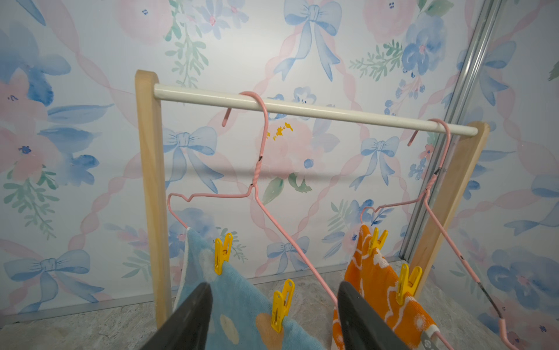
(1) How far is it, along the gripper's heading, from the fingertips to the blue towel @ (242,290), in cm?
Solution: That'd be 10.3 centimetres.
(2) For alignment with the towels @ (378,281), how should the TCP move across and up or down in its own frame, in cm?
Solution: Aligning the claw with the towels @ (378,281) in the end effector's frame takes 17.8 centimetres to the right and 21.3 centimetres down.
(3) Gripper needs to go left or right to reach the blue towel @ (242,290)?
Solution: Left, I think.
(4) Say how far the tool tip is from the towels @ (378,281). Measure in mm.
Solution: The towels @ (378,281) is 322 millimetres away.
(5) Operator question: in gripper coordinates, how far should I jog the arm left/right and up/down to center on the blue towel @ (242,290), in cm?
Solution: It's 4.3 centimetres to the left and 14.9 centimetres down in the gripper's frame.
